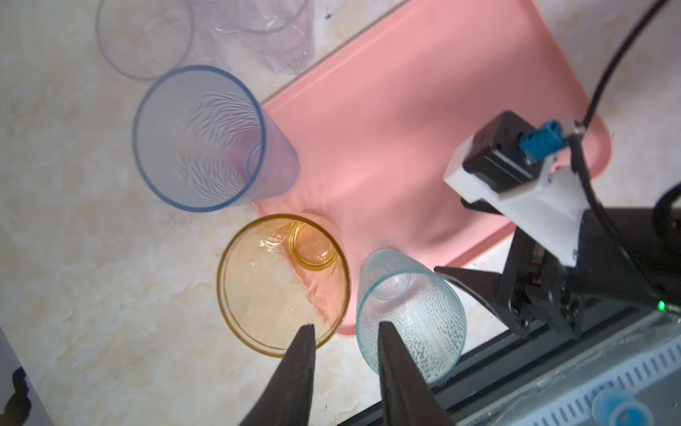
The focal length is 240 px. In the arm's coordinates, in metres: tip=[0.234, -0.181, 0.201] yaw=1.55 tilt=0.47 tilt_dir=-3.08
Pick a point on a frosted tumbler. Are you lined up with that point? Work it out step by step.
Frosted tumbler: at (436, 320)
Spot straight below the gripper: (348, 249)
Gap right in the image ~ 0.074 m
Gap up in the image ~ -0.040 m
Image right, in the arm's axes = (cos(yaw), sin(yaw)) = (cos(1.55), sin(1.55)) = (0.021, 1.000)
Image up, in the arm's axes = (-sin(yaw), cos(yaw)) = (-1.000, 0.021)
Move = gap right * image right + gap up * image up = 0.074 * (0.021, 1.000) + (-0.040) * (-1.000, 0.021) = (0.042, 0.073) m
Target = tip + move = (0.234, -0.181) + (0.042, 0.073) = (0.276, -0.108) m
Distance to move = sqrt(0.042**2 + 0.073**2) = 0.084 m
Lined up (within 0.02 m)? 0.084 >= 0.02, so no
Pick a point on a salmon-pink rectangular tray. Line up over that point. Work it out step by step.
Salmon-pink rectangular tray: at (377, 116)
Spot straight below the gripper: (348, 249)
Gap right in the image ~ 0.033 m
Gap up in the image ~ 0.147 m
Image right, in the arm's axes = (cos(yaw), sin(yaw)) = (cos(1.55), sin(1.55)) = (0.021, 1.000)
Image up, in the arm's axes = (-sin(yaw), cos(yaw)) = (-1.000, 0.021)
Move = gap right * image right + gap up * image up = 0.033 * (0.021, 1.000) + 0.147 * (-1.000, 0.021) = (-0.146, 0.036) m
Target = tip + move = (0.234, -0.181) + (-0.146, 0.036) = (0.088, -0.145) m
Distance to move = sqrt((-0.146)**2 + 0.036**2) = 0.150 m
Already lined up (within 0.02 m)? 0.150 >= 0.02, so no
